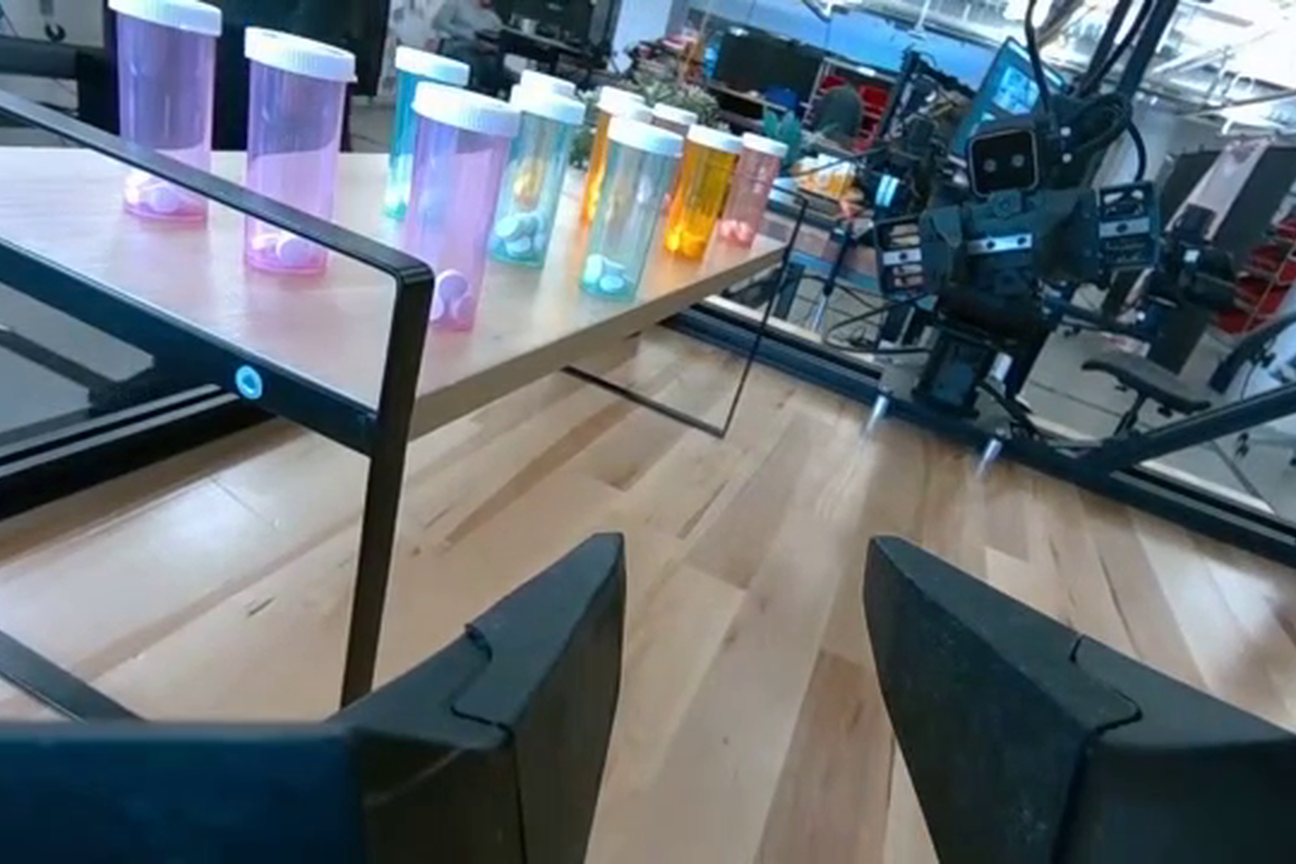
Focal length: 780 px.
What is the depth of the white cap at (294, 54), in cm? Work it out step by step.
Real span ~ 2.8 cm
Edge pixels: (245, 42), (354, 69)
Apparent span = sqrt((354 - 245)**2 + (69 - 42)**2) = 112 px
Depth = focal length * real span / apparent span = 780 * 2.8 / 112 = 19.5 cm
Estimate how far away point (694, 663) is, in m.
0.346
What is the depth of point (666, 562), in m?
0.410
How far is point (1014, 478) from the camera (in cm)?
67.0
